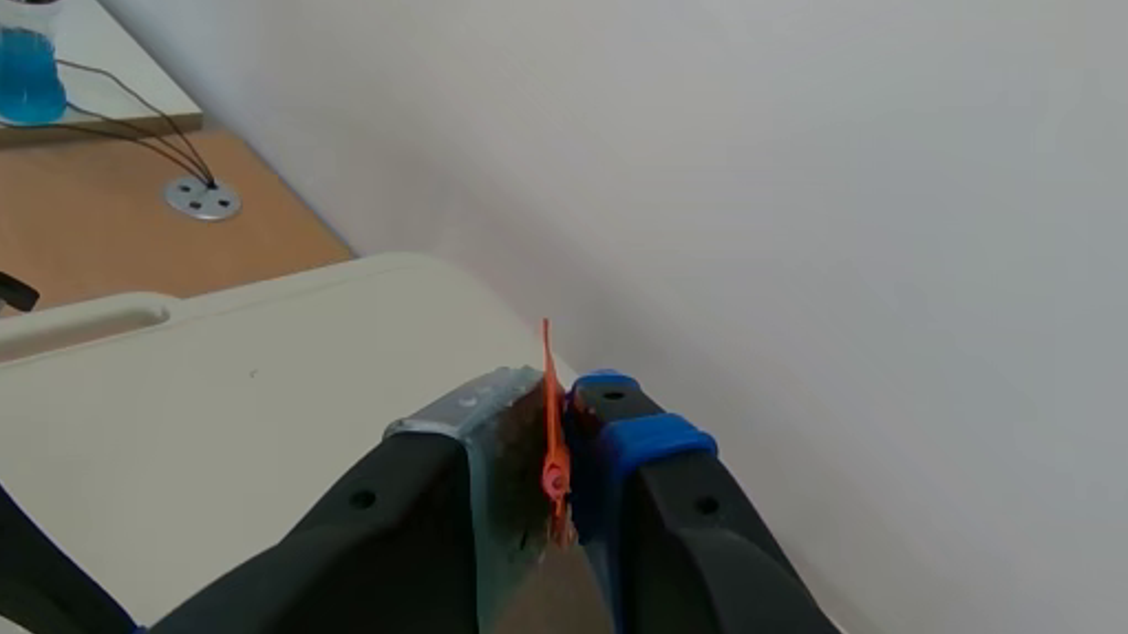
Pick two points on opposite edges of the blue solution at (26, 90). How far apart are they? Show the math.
True size: about 8.8 cm
Opposite edges: (26, 32), (26, 122)
Apparent size = 122 - 32 = 90 px
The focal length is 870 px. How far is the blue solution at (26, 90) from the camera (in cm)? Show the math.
Distance = focal length * true size / apparent size = 870 * 8.8 / 90 = 85.1 cm
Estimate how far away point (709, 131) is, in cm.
65.8
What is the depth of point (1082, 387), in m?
0.56
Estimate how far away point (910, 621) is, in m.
0.70
